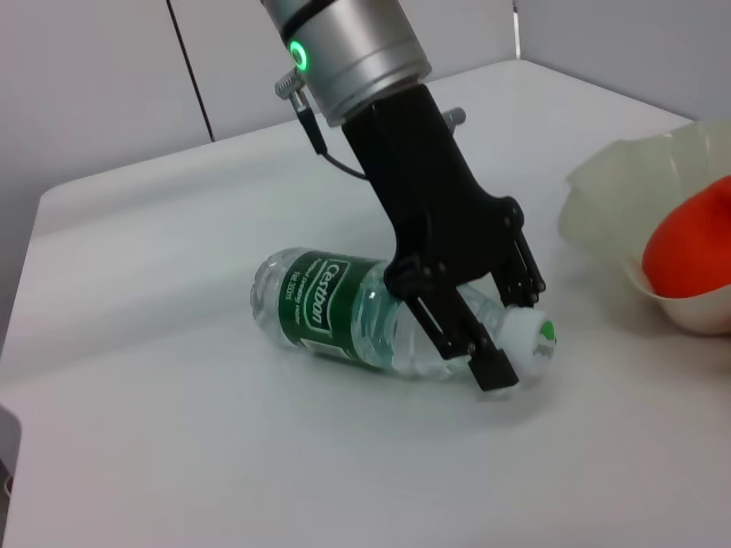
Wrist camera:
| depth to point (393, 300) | 36.2 cm |
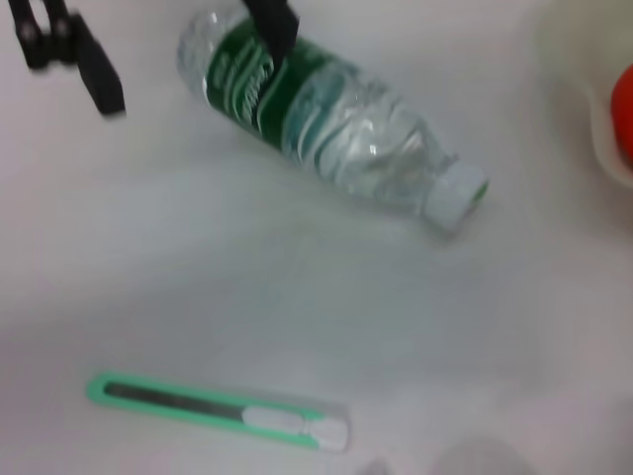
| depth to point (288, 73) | 29.2 cm |
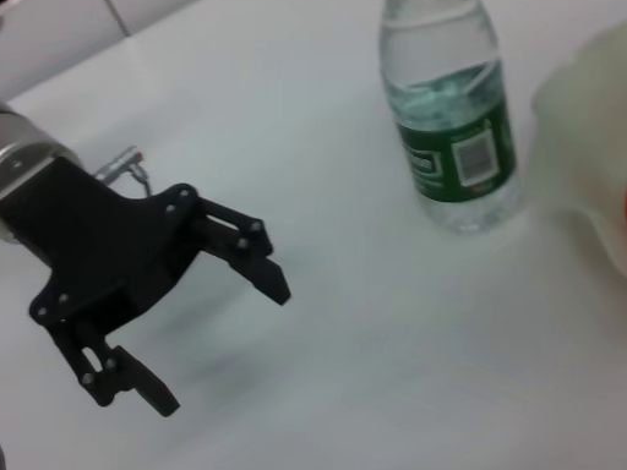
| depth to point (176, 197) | 35.1 cm |
